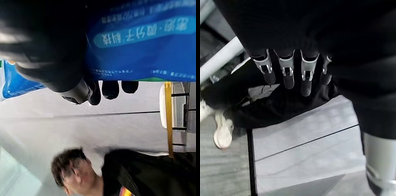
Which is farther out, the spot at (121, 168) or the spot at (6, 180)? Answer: The spot at (6, 180).
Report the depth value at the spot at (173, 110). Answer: About 342 mm.
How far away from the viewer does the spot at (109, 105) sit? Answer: About 532 mm.
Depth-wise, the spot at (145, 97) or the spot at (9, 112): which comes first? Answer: The spot at (145, 97).
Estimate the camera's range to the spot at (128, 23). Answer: About 66 mm.
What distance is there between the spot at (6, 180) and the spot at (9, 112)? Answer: About 1399 mm.
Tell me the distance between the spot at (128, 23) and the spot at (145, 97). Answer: About 414 mm.
